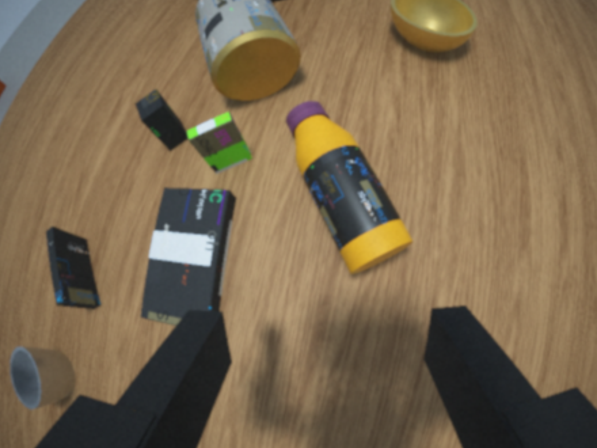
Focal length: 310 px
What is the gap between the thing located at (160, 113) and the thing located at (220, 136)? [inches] 1.6 in
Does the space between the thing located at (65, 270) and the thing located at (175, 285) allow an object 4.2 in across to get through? nope
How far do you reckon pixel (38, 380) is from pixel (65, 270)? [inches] 3.8 in
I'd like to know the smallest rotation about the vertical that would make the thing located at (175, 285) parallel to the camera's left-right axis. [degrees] 83 deg
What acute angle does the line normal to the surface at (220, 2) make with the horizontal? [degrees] 77 deg
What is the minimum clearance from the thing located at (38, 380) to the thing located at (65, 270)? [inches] 2.3 in
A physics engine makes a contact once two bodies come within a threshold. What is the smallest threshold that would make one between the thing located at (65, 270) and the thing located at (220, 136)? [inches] 5.6 in
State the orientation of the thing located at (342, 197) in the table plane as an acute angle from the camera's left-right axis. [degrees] 66 deg
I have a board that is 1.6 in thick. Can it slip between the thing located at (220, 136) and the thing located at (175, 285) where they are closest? nope
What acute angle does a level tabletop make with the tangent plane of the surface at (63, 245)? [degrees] 90 deg
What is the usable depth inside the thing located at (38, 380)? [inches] 1.6 in
